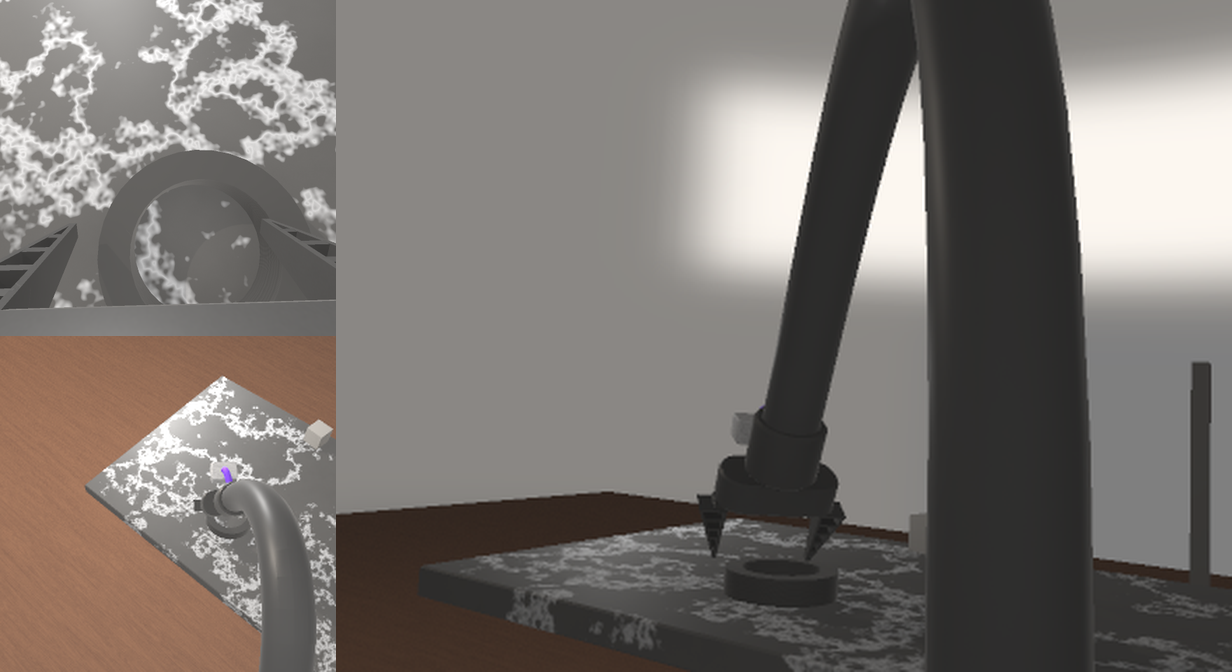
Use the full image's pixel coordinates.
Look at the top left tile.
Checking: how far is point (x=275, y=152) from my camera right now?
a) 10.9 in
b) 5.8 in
b

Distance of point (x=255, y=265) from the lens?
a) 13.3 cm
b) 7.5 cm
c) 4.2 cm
a

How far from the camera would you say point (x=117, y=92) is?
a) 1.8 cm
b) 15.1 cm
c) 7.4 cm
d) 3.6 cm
b

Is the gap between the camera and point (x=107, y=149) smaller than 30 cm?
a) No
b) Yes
b

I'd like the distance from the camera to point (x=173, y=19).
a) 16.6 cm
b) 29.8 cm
a

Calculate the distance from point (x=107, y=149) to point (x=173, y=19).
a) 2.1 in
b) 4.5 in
b

